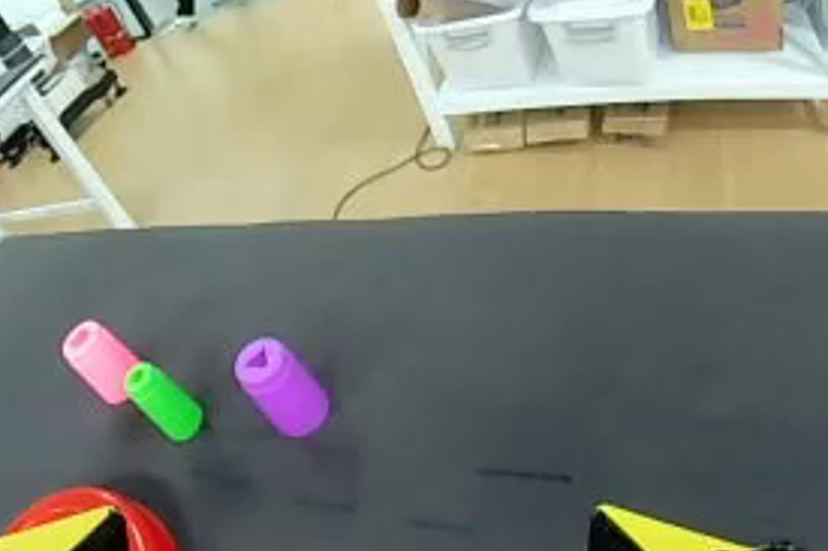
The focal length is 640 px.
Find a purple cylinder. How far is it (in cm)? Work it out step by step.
Position in the image: (272, 374)
Opposite edges: (248, 348), (317, 428)
Size in the image = sqrt((317 - 248)**2 + (428 - 348)**2) = 106 px
Physical size ~ 6.0 cm
Distance = focal length * physical size / size in the image = 640 * 6.0 / 106 = 36.2 cm
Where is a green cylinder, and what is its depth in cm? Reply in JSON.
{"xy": [164, 404], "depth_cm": 37.1}
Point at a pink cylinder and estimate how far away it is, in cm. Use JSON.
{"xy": [91, 347], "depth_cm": 41.3}
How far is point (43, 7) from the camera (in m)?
3.91
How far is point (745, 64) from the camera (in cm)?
130.9
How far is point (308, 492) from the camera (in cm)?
33.3
